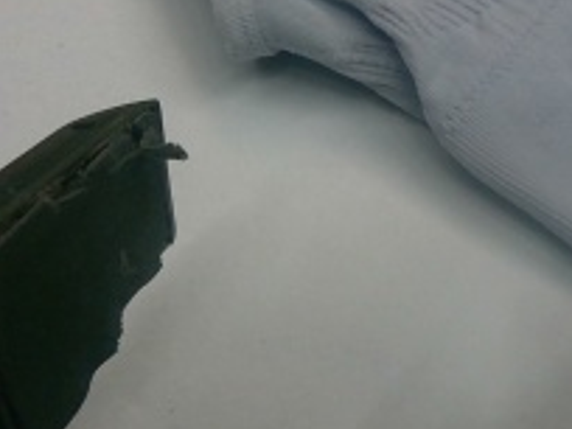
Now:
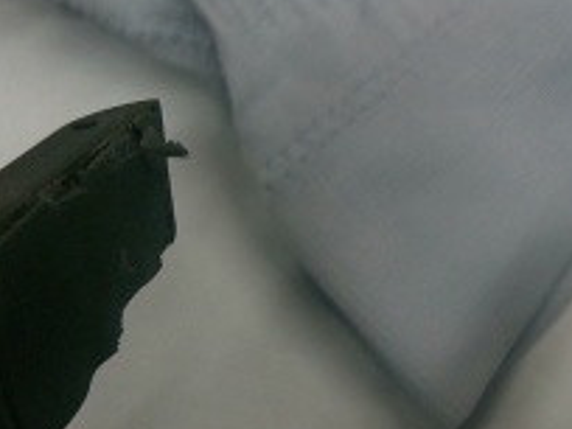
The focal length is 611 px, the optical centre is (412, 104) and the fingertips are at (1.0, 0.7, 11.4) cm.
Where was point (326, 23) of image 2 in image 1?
[461, 34]
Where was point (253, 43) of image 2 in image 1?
[423, 46]
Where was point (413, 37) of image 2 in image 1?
[516, 38]
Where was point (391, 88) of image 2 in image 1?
[512, 66]
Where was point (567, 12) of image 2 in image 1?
out of view
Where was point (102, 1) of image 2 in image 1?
[318, 42]
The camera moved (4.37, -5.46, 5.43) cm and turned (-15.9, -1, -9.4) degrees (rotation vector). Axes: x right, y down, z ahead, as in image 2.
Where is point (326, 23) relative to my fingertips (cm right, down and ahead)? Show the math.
In image 1: (461, 34)
Lens distortion: small
Corrected for the turn = (461, 34) rotated by (15.9, 1, 9.4) degrees = (502, -137)
Disparity in x = 502 - 326 = 176 px
Pixels from centre = 502 - 412 = 90 px
Depth = (focal length * move right - pixels from centre * move ahead) / disparity = (611 * 4.37 - 90 * 5.43) / 176 = (2670.07 - 488.7) / 176 = 2181.37 / 176 = 12.4 cm
Right of the camera = (x - centre x) * depth / focal length = (326 - 412) * 12.4 / 611 = -1.7 cm
Down from the camera = (y - centre y) * depth / focal length = (23 - 104) * 12.4 / 611 = -1.6 cm
Offset = (right, down, depth) - fingertips = (-1.7, -1.6, 12.4) - (1.0, 0.7, 11.4) = (-2.7, -2.3, 1.0) cm
Is that point where the fingertips would close? no
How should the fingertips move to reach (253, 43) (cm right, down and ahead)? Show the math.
In image 1: (423, 46)
Lens distortion: small
Corrected for the turn = (423, 46) rotated by (15.9, 1, 9.4) degrees = (459, -130)
Disparity in x = 459 - 253 = 206 px
Pixels from centre = 459 - 412 = 47 px
Depth = (focal length * move right - pixels from centre * move ahead) / disparity = (611 * 4.37 - 47 * 5.43) / 206 = (2670.07 - 255.21) / 206 = 2414.86 / 206 = 11.7 cm
Right of the camera = (x - centre x) * depth / focal length = (253 - 412) * 11.7 / 611 = -3.0 cm
Down from the camera = (y - centre y) * depth / focal length = (43 - 104) * 11.7 / 611 = -1.2 cm
Offset = (right, down, depth) - fingertips = (-3.0, -1.2, 11.7) - (1.0, 0.7, 11.4) = (-4.0, -1.9, 0.3) cm
Is that point where the fingertips would close? maybe
